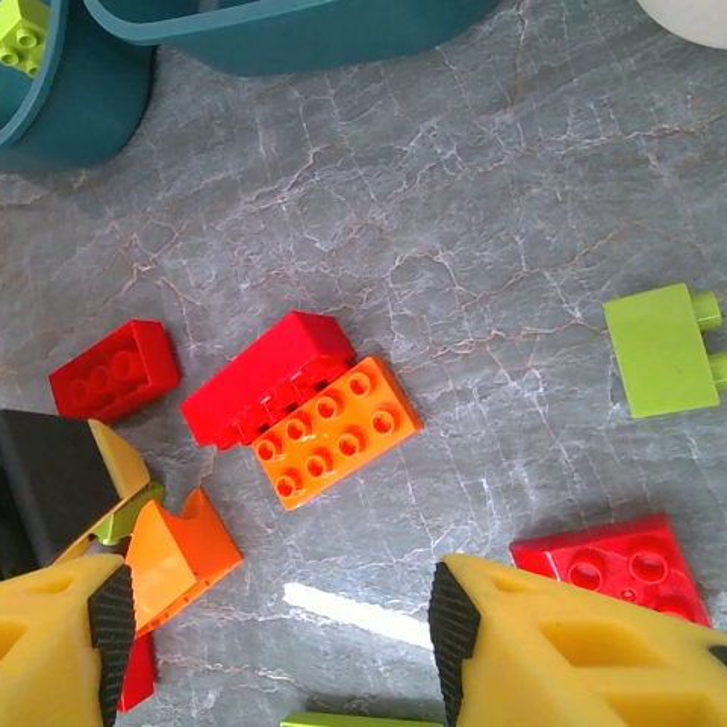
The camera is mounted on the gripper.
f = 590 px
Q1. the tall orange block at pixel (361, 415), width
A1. 0.030 meters.

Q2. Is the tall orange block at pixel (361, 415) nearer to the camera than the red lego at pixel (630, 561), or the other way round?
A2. The red lego.

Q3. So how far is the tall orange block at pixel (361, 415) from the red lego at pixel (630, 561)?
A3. 0.093 meters.

